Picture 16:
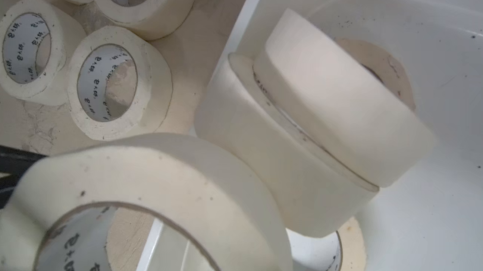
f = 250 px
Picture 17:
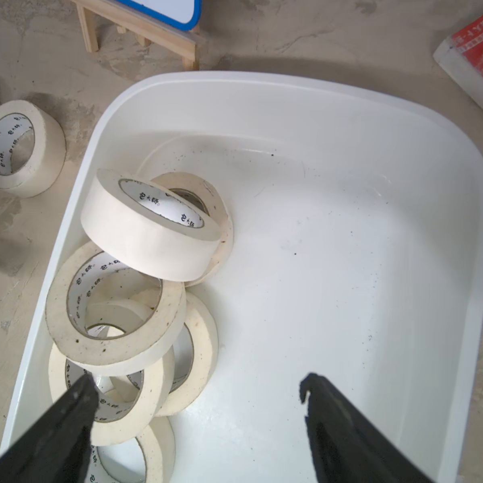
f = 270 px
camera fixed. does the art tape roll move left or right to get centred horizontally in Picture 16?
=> left
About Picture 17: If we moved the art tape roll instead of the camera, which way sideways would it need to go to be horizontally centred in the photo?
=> right
